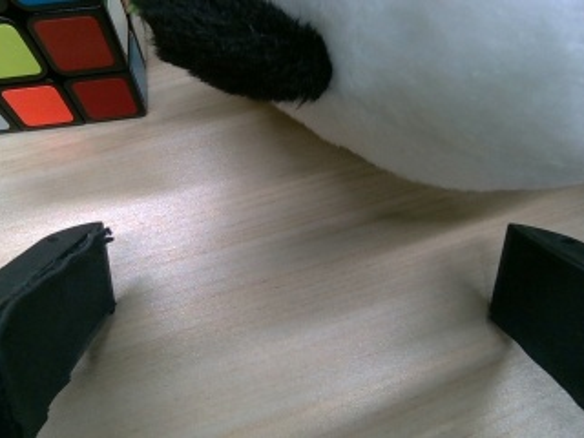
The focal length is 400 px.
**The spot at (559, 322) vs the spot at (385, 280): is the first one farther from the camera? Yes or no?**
No

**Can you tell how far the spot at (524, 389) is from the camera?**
9.4 cm or so.

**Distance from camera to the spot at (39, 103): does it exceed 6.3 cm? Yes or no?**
Yes

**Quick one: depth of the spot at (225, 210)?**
About 10.9 cm.

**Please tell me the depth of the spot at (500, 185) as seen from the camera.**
The depth is 7.5 cm.

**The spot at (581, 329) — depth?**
It's 6.9 cm away.

